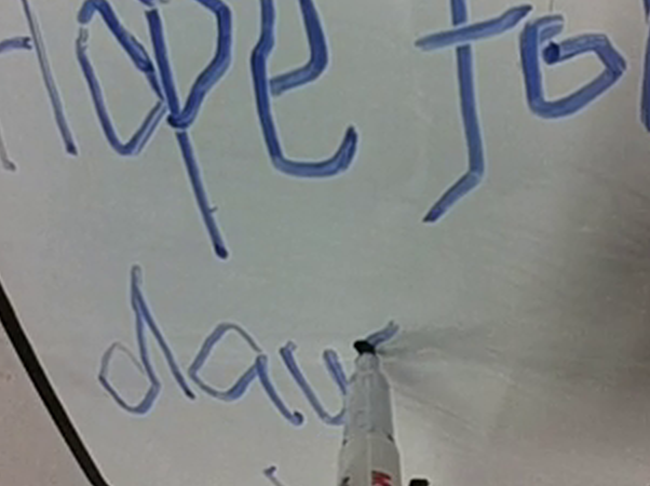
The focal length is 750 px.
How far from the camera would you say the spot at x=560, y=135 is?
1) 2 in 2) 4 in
2
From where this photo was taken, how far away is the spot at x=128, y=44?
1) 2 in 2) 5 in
2
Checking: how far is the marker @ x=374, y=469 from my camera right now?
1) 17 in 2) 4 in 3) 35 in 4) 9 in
2
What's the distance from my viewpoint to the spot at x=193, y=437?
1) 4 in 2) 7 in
2
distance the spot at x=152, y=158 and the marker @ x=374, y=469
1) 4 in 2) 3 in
2
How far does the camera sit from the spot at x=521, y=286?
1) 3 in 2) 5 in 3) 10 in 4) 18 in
2
